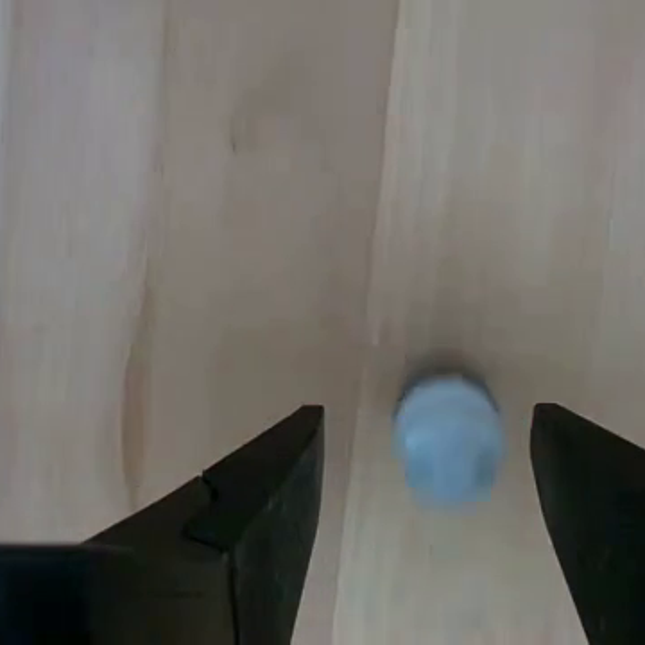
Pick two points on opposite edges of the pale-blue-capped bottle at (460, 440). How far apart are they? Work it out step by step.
Real size ≈ 1.8 cm
Opposite edges: (395, 440), (504, 440)
Apparent size = 504 - 395 = 109 px
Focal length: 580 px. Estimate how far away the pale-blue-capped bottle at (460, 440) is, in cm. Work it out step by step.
Distance = focal length × real size / apparent size = 580 × 1.8 / 109 = 9.6 cm
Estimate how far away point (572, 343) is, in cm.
12.4
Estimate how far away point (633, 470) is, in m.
0.08
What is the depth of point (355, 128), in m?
0.12
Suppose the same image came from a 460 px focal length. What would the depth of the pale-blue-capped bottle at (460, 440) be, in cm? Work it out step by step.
Distance = focal length × real size / apparent size = 460 × 1.8 / 109 = 7.6 cm
